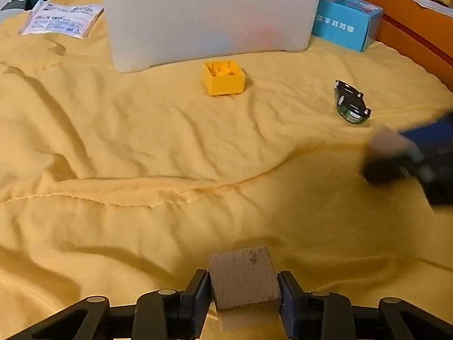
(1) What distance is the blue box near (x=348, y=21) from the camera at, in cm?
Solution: roughly 38.3cm
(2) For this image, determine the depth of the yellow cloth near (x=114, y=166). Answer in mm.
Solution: roughly 218mm
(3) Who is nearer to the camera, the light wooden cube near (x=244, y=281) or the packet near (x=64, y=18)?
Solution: the light wooden cube
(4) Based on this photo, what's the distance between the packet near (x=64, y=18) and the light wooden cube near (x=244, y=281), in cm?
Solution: roughly 47.0cm
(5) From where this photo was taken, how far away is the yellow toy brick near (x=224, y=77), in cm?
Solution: roughly 27.1cm
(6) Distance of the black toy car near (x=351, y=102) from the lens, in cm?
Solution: roughly 27.3cm
